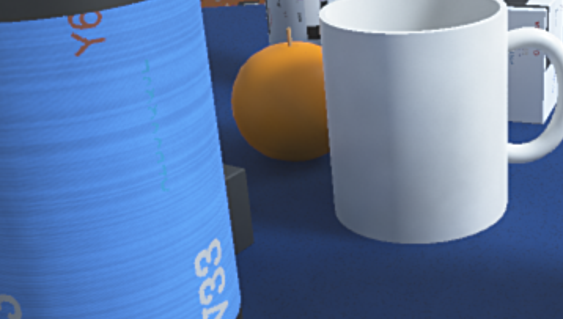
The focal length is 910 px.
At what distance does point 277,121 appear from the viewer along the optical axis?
20.11 inches

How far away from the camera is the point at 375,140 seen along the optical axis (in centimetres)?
42.4

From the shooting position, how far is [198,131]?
285 millimetres

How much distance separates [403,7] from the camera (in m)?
0.48

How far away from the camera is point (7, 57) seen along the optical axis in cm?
24.9

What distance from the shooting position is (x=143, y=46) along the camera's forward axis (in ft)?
0.85
